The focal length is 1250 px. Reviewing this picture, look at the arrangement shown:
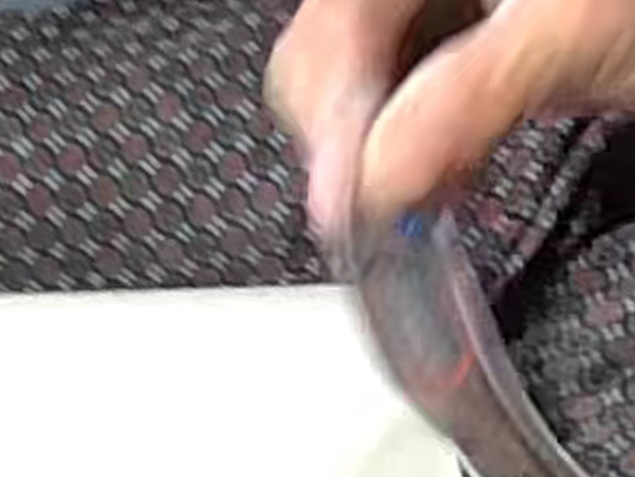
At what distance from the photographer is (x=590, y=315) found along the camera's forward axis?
357 millimetres

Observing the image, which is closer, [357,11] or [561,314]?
[357,11]

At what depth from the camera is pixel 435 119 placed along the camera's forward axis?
0.785 ft

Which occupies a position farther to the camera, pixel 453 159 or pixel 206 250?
pixel 206 250

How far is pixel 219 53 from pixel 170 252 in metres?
0.065

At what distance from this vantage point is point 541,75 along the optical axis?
9.45 inches

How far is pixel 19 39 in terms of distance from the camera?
0.393 meters

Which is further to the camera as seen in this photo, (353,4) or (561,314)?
(561,314)

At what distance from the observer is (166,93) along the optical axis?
1.254 feet

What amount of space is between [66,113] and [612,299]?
6.64 inches

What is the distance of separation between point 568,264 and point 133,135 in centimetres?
13.4

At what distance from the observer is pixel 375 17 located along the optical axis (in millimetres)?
244

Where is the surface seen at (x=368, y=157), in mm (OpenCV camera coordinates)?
(10, -15, 238)

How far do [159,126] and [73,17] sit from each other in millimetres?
55

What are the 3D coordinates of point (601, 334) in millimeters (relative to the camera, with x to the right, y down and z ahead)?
(78, 26, 354)

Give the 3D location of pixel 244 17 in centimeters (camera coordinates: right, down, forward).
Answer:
(-2.4, -7.2, 40.4)

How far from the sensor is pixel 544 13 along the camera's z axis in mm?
243

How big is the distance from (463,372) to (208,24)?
203 millimetres

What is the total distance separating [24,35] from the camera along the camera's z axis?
39.4 cm

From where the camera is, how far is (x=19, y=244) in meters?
0.377
